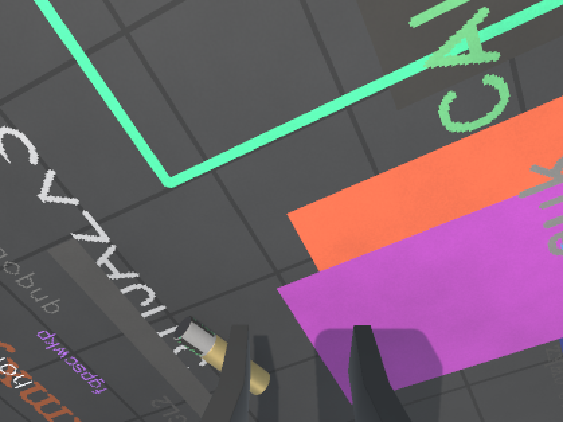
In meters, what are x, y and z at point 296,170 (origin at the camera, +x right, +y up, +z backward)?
(0.005, 0.013, -0.154)

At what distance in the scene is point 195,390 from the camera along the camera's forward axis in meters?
0.208

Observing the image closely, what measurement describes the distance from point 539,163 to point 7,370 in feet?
0.722

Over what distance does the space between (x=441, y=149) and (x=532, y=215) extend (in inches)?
1.70

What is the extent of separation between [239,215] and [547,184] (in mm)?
102

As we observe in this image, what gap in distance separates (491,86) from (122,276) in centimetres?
13.8

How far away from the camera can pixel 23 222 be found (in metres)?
0.163

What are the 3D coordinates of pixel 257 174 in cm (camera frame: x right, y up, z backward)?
(-0.8, 1.2, -15.5)

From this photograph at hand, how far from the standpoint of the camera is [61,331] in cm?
18.9

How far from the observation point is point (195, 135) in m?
0.148

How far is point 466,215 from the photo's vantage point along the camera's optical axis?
0.538 ft

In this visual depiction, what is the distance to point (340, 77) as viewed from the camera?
139 mm

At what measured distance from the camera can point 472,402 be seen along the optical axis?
21.5 cm

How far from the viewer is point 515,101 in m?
0.144

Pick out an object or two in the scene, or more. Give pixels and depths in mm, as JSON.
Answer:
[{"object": "battery", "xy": [215, 351], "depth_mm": 183}]
